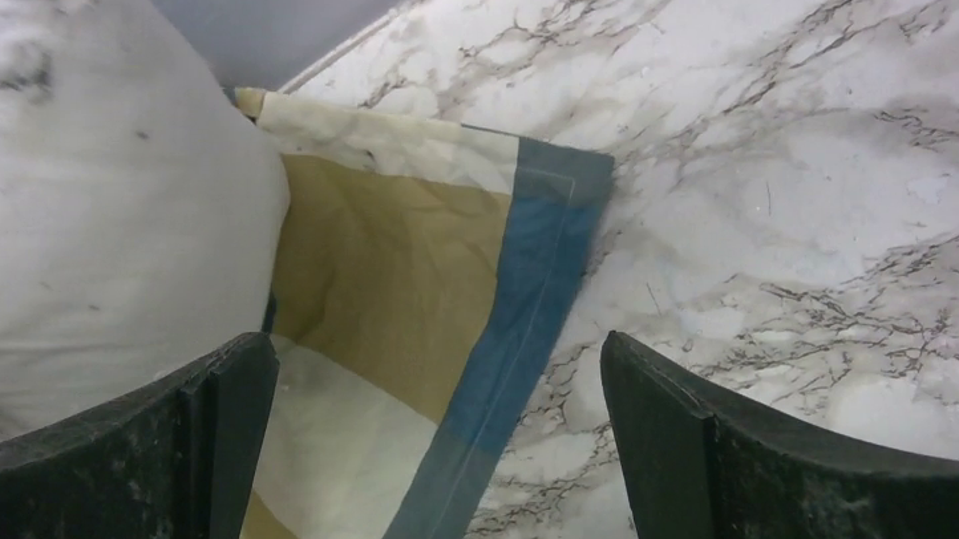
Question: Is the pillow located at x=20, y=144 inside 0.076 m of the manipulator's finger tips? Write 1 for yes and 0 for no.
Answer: 0

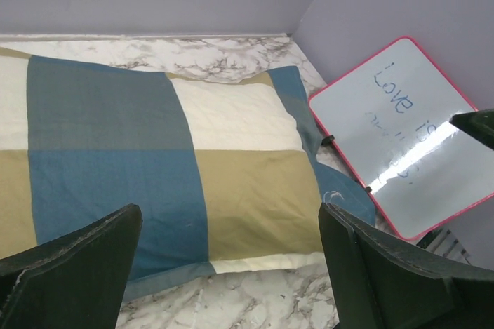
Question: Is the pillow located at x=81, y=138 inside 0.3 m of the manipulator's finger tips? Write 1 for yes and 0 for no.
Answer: 1

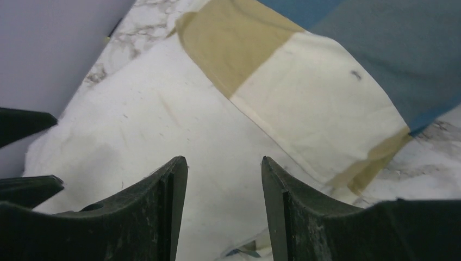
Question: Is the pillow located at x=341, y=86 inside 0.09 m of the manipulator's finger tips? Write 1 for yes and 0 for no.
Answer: 0

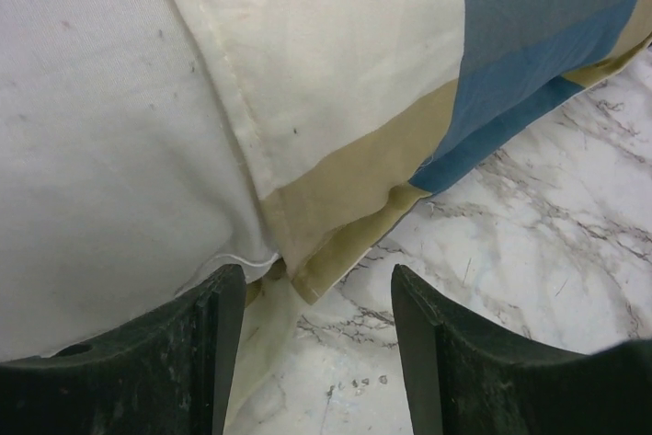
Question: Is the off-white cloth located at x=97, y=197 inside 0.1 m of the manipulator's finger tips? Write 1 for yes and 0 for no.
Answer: 1

